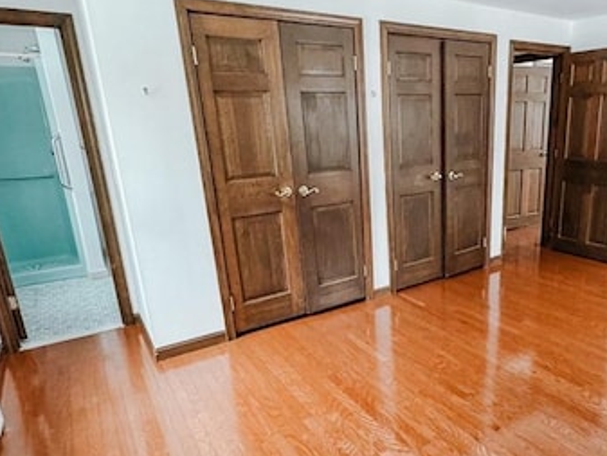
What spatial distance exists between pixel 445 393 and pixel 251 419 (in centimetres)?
99

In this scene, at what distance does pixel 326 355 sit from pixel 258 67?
1.83m

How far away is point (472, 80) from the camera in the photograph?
12.3 feet

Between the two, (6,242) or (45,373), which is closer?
(45,373)

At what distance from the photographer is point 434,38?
11.6ft

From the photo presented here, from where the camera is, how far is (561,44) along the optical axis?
4133mm

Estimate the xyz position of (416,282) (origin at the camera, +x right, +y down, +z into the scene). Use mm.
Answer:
(1025, 476, 3837)

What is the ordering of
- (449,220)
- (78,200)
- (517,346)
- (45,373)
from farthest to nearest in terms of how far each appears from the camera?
(78,200) > (449,220) > (45,373) > (517,346)

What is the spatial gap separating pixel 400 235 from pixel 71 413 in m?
2.43

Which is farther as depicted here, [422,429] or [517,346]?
[517,346]

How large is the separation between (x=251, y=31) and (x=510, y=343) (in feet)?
8.19

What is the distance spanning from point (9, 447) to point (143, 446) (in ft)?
2.03

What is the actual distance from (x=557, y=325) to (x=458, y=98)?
2030 millimetres

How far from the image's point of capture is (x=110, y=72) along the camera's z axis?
107 inches

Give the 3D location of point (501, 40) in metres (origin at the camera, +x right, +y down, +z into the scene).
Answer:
(1.77, -1.65, 3.83)

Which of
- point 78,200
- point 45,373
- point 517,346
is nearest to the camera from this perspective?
point 517,346

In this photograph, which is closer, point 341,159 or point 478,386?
point 478,386

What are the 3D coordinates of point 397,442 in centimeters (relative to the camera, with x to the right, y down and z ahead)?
(43, 96, 193)

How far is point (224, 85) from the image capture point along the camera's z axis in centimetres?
292

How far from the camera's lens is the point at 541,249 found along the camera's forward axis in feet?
14.9

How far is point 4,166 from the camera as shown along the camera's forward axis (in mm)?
5377

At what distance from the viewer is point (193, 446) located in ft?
7.07

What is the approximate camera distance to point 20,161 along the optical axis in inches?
213
